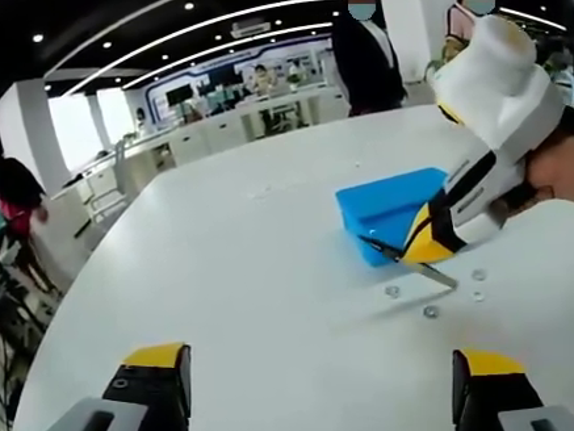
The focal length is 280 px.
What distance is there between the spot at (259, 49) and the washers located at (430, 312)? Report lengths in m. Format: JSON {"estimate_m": 5.351}
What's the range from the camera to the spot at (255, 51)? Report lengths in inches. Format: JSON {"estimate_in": 176.6}
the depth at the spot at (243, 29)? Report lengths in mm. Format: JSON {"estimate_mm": 4316}
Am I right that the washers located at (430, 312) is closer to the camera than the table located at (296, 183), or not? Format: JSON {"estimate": true}
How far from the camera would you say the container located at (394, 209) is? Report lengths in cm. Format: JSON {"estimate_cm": 39.8}
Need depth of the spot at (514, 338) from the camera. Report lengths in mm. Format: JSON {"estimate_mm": 167}
